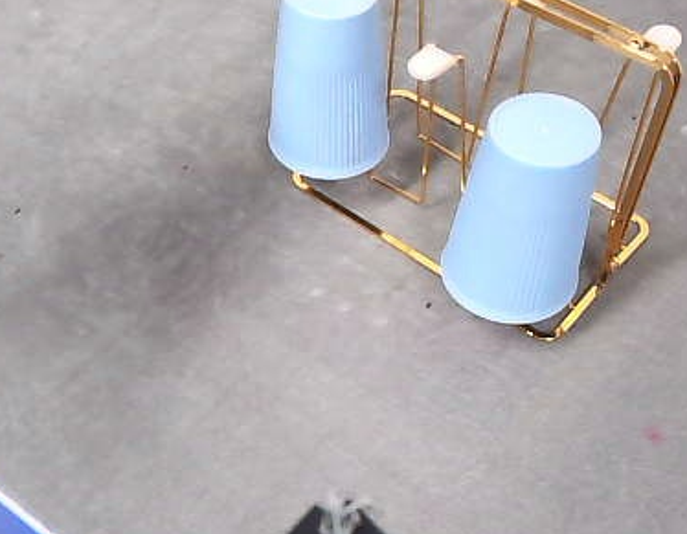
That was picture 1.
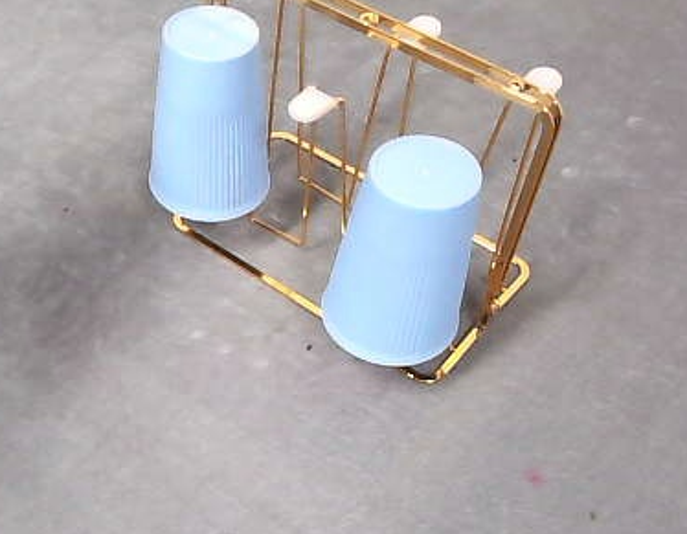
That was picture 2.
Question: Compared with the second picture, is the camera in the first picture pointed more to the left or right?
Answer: left

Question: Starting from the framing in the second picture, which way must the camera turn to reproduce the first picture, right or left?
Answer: left

